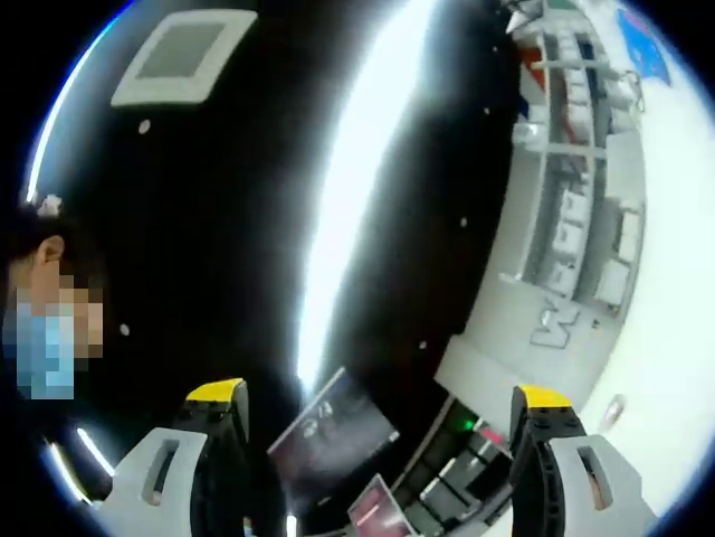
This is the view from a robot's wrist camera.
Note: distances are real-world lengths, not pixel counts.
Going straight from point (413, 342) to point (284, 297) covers 1.65 m.
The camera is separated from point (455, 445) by 3.07 m.
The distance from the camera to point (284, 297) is 1.77 m.
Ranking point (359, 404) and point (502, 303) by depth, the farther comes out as point (502, 303).
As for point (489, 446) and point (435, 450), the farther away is point (435, 450).
